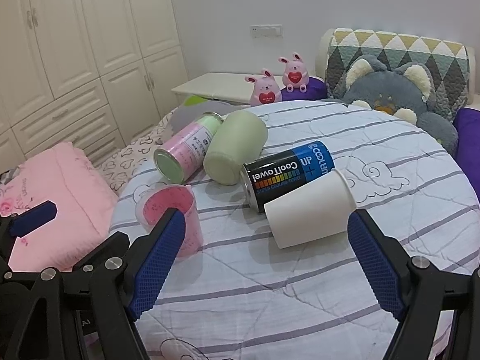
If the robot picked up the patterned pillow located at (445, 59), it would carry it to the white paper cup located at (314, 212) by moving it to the left in the frame.
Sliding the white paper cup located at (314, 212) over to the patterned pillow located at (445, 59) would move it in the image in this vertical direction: up.
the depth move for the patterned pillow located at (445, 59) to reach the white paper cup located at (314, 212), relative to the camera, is closer
